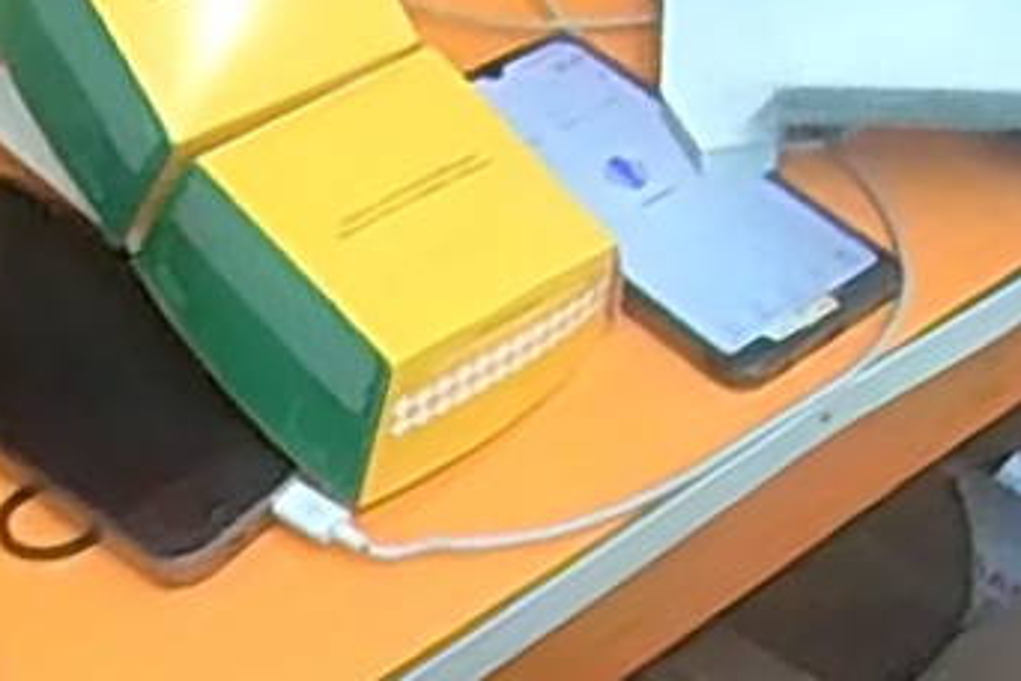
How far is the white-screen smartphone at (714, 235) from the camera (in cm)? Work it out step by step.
Edges: (474, 72), (847, 328)
Actual span parallel to the image plane ~ 15.2 cm
Span in the image = sqrt((847 - 474)**2 + (328 - 72)**2) = 452 px
Focal length ~ 1890 px
Depth = focal length * actual span / span in the image = 1890 * 15.2 / 452 = 63.6 cm
